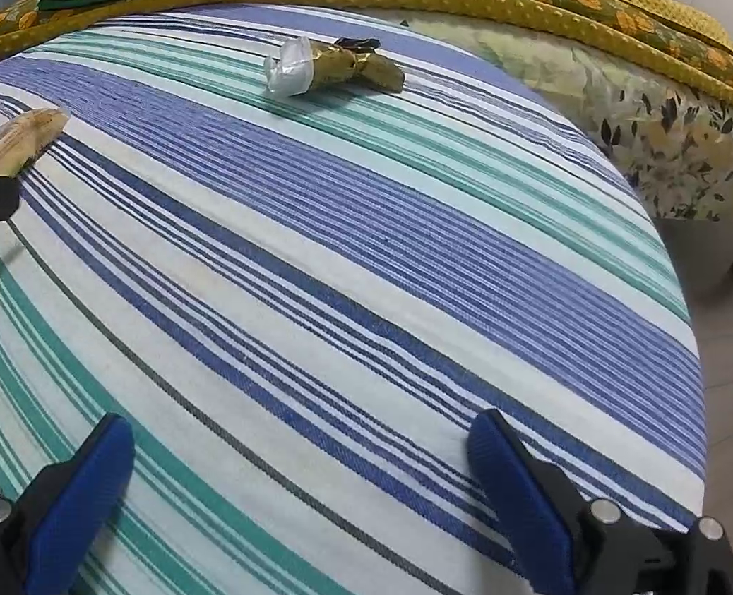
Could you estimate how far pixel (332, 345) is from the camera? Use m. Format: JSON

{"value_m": 0.133}

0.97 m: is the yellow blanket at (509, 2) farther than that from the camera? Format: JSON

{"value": false}

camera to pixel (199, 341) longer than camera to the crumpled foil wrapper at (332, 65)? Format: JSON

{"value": false}

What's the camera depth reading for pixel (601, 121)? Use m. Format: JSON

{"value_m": 0.502}

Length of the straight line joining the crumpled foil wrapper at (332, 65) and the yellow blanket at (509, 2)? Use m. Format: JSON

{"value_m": 0.375}

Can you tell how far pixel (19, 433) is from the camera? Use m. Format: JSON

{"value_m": 0.097}

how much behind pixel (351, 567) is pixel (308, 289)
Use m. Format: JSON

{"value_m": 0.052}

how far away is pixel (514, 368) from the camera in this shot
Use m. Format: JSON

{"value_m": 0.135}

